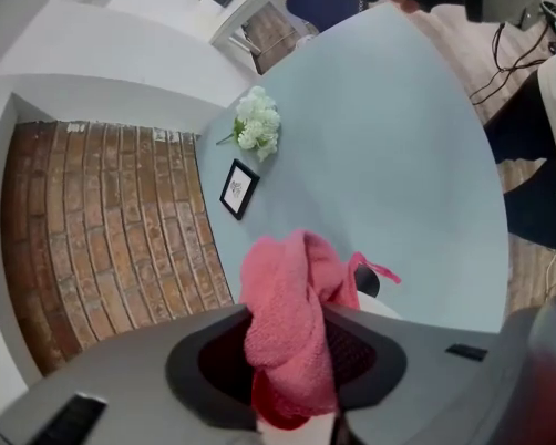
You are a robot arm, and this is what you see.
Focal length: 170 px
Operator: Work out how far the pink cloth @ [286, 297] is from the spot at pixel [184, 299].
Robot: distance from the pink cloth @ [286, 297] to the spot at pixel [184, 299] is roughly 0.557 meters
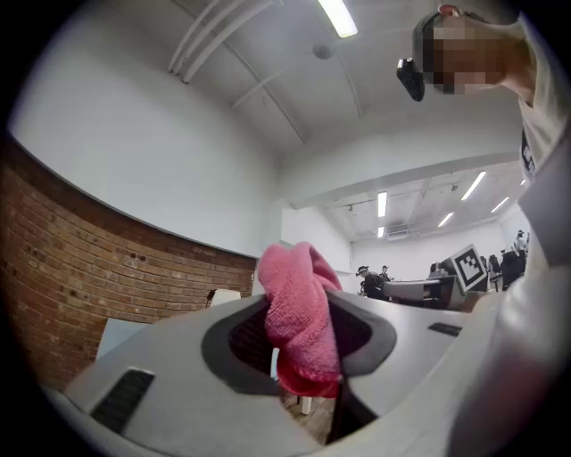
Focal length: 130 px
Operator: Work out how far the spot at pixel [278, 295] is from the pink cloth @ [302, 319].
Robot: distance from the spot at pixel [278, 295] to the pink cloth @ [302, 319] is roughly 0.020 meters
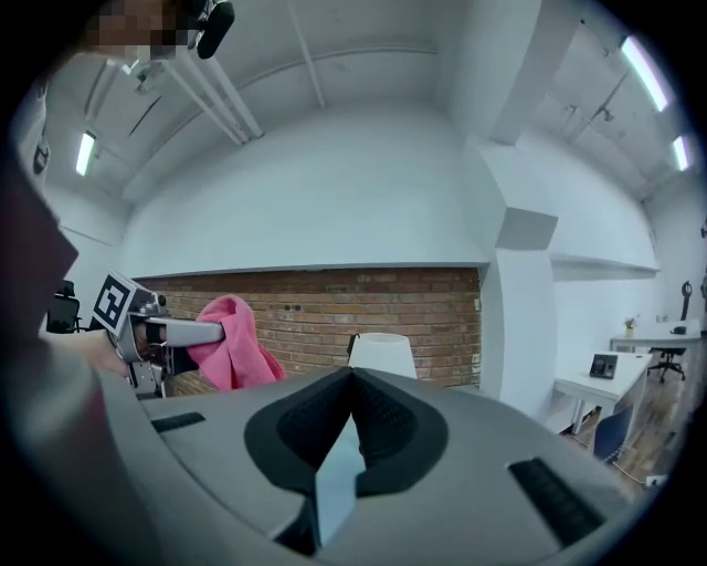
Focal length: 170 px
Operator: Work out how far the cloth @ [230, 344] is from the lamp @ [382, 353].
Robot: distance from the cloth @ [230, 344] to the lamp @ [382, 353] is roughly 0.315 meters
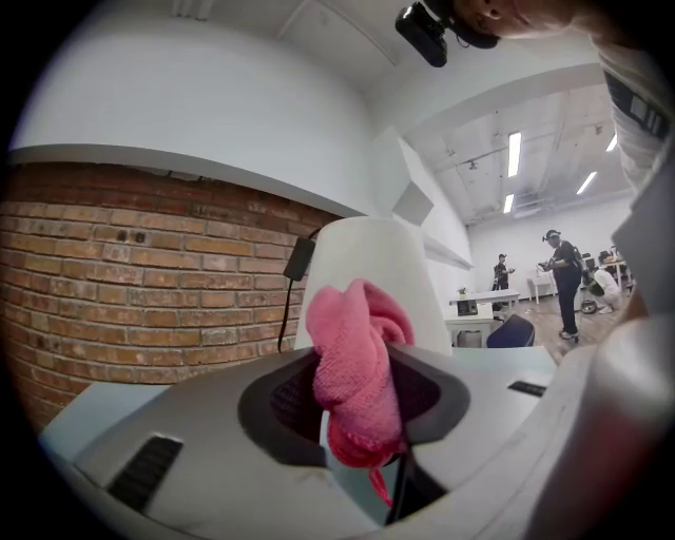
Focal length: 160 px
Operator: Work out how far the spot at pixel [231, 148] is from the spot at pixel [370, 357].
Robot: distance from the spot at pixel [231, 148] to the spot at pixel [370, 357] is roughly 0.651 meters
